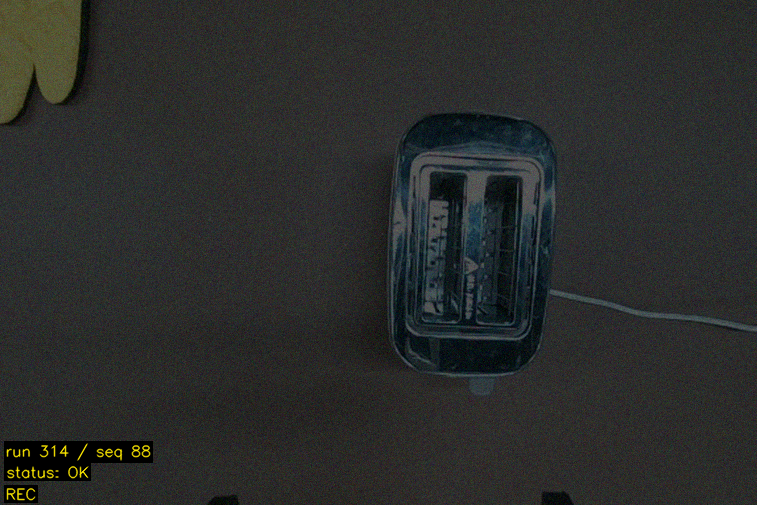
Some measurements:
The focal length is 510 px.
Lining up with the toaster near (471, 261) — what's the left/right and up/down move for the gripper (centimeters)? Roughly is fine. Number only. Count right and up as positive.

+6, +7

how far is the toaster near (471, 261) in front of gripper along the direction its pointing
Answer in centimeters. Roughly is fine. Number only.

33

